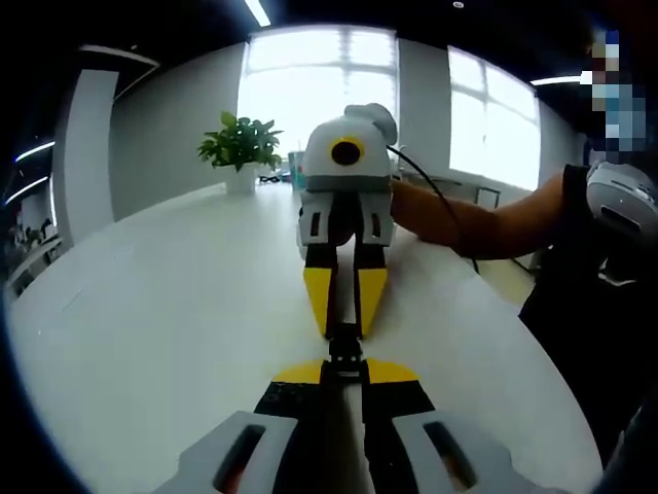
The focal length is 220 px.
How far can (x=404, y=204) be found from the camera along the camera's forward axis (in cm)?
28.6

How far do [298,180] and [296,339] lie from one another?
0.73 m

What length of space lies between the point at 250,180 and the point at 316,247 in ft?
2.63

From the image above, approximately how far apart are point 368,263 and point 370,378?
0.09m

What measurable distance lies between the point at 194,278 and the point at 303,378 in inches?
8.15

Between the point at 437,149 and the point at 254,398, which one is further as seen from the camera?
the point at 437,149

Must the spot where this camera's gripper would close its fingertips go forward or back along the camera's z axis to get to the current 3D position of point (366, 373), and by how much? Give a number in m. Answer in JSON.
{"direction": "back", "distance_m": 0.031}

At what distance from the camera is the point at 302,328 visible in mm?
161

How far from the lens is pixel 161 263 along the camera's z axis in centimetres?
24.6

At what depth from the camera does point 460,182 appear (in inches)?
82.98

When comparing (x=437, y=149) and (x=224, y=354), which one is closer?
(x=224, y=354)

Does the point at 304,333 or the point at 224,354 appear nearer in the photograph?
the point at 224,354

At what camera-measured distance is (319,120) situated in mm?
1952

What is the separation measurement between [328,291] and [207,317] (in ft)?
0.37

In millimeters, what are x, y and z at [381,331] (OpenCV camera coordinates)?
(33, 55, 159)

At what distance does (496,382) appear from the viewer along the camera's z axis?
0.10 m

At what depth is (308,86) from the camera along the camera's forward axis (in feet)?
5.81

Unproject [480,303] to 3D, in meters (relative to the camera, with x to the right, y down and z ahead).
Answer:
(0.145, 0.044, 0.187)

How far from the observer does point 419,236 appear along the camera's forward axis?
325 millimetres

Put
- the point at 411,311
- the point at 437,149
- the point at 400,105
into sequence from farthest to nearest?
the point at 437,149 > the point at 400,105 > the point at 411,311

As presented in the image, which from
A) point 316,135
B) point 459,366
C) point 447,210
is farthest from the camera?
point 447,210

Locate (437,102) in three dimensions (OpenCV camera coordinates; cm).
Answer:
(108.3, -173.6, 175.8)

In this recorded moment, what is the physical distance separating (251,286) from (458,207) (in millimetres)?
304

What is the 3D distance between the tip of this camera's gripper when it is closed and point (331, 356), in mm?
11

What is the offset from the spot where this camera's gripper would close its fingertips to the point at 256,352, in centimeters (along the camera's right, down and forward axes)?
(-5.6, 1.5, 1.1)

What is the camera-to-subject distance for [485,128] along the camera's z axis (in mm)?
1847

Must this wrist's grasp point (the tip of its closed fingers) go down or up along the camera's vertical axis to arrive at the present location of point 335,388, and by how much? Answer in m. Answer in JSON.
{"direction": "down", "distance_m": 0.026}
